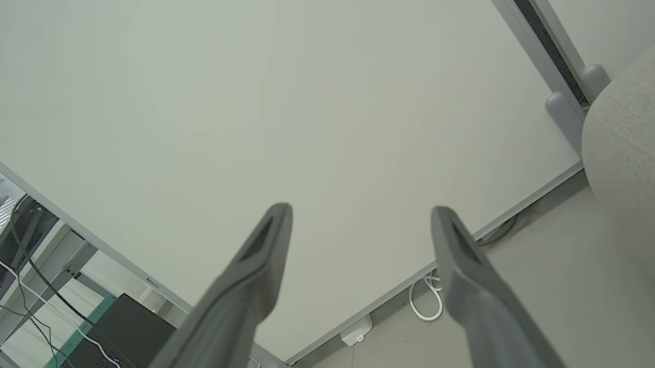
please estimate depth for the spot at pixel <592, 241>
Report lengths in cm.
62.0
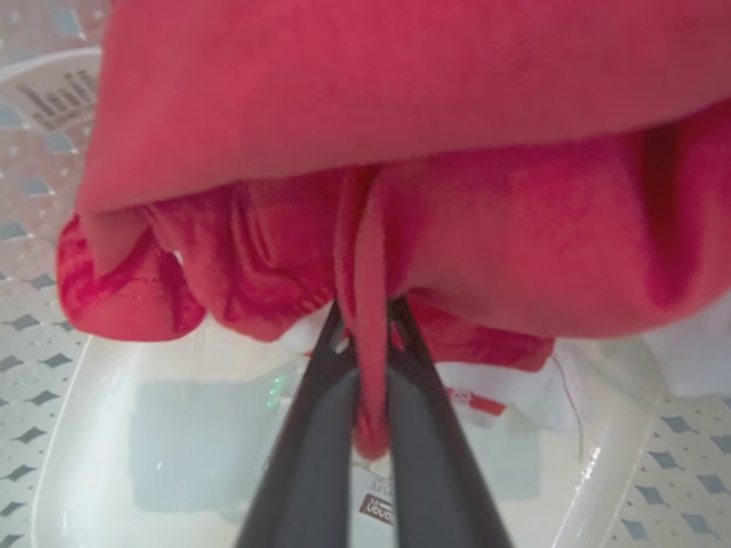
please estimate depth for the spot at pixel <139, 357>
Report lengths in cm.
16.0
